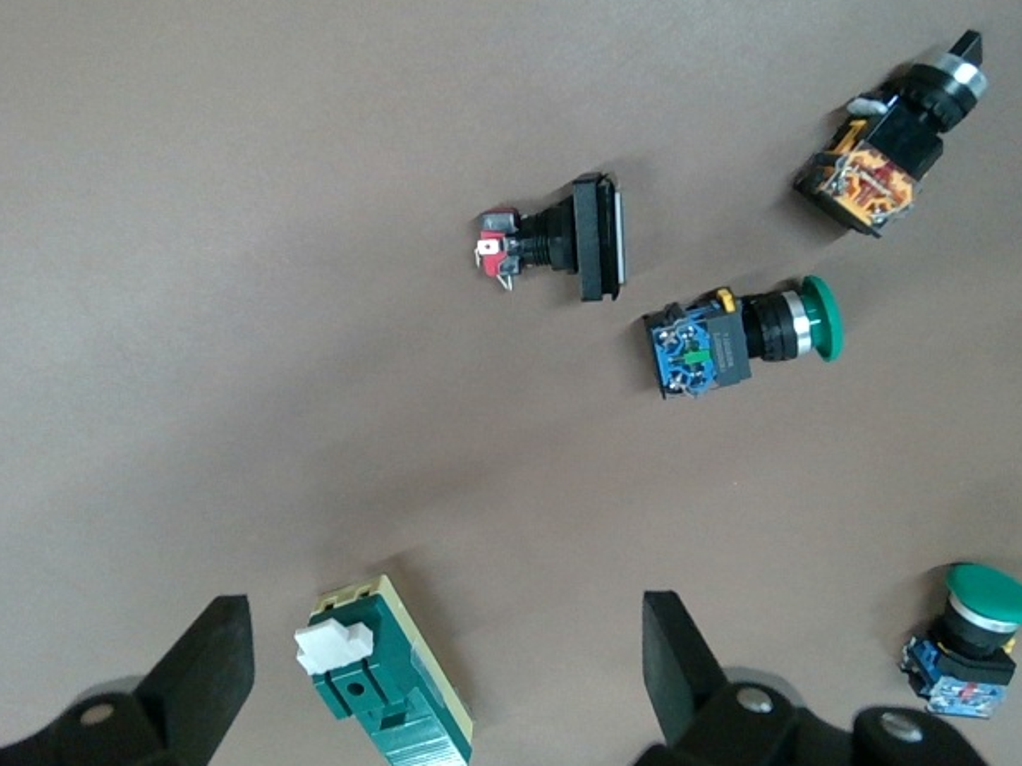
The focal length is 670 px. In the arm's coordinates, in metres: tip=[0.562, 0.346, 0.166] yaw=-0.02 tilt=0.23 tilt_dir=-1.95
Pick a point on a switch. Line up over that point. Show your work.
Switch: pixel (375, 677)
Spot straight below the gripper: (494, 372)
Offset right in the image ≈ -0.059 m
Offset up in the image ≈ -0.149 m
Image right, in the arm's axes = (cos(yaw), sin(yaw)) = (cos(-0.02), sin(-0.02)) = (1.000, -0.020)
Image up, in the arm's axes = (-sin(yaw), cos(yaw)) = (0.020, 1.000)
Move = offset right * image right + offset up * image up = -0.059 * (1.000, -0.020) + (-0.149) * (0.020, 1.000) = (-0.062, -0.148) m
Target = tip + move = (0.562, 0.346) + (-0.062, -0.148) = (0.500, 0.198) m
Length of the move = sqrt((-0.062)^2 + (-0.148)^2) = 0.160 m
Lined up before the move (within 0.02 m)? 0.160 >= 0.02, so no
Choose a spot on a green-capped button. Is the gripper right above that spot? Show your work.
Green-capped button: pixel (746, 340)
Spot straight below the gripper: (494, 372)
Offset right in the image ≈ 0.110 m
Offset up in the image ≈ 0.024 m
Image right, in the arm's axes = (cos(yaw), sin(yaw)) = (cos(-0.02), sin(-0.02)) = (1.000, -0.020)
Image up, in the arm's axes = (-sin(yaw), cos(yaw)) = (0.020, 1.000)
Move = offset right * image right + offset up * image up = 0.110 * (1.000, -0.020) + 0.024 * (0.020, 1.000) = (0.110, 0.022) m
Target = tip + move = (0.562, 0.346) + (0.110, 0.022) = (0.672, 0.368) m
Length of the move = sqrt(0.110^2 + 0.022^2) = 0.112 m
Lined up (within 0.02 m)? 0.112 >= 0.02, so no
